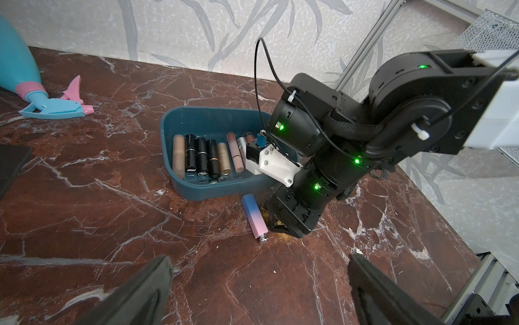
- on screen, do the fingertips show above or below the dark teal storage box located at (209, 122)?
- The fingertips appear below the dark teal storage box located at (209, 122) in the picture.
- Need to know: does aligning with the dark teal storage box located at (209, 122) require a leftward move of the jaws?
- yes
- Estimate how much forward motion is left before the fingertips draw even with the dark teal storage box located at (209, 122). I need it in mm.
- About 307 mm along the axis.
